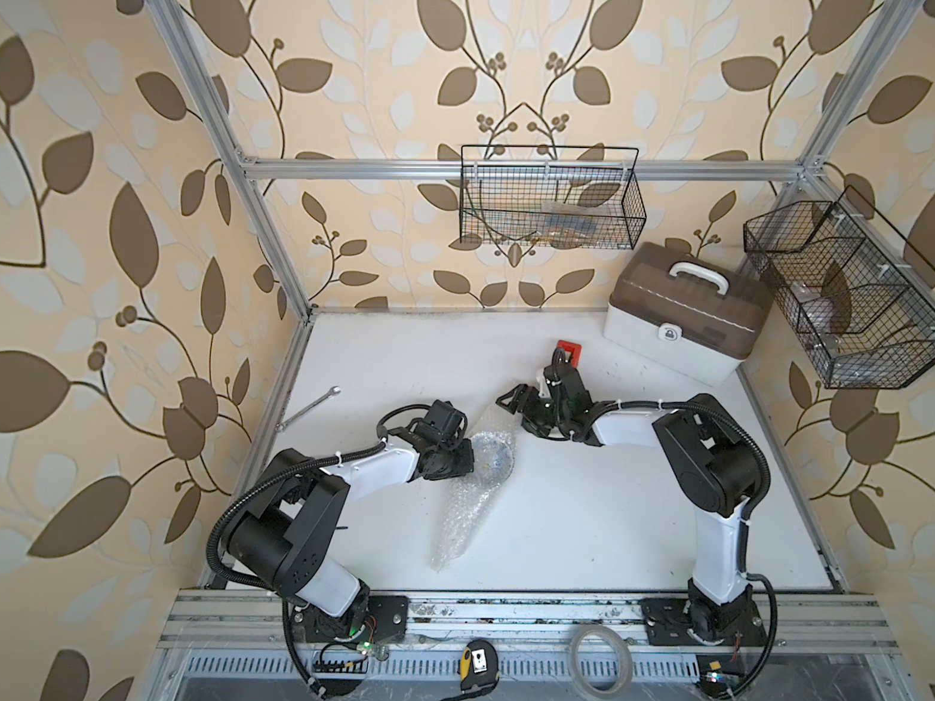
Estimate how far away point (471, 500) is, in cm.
81.9
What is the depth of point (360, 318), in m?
1.221
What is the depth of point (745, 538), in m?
0.569
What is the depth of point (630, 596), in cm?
77.8
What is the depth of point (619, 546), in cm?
83.5
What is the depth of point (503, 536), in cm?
84.3
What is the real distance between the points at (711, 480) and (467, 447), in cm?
43.3
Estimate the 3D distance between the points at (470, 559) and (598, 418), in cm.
36.5
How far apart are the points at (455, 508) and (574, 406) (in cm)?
28.9
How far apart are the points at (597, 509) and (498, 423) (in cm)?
25.8
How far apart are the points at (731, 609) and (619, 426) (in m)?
0.298
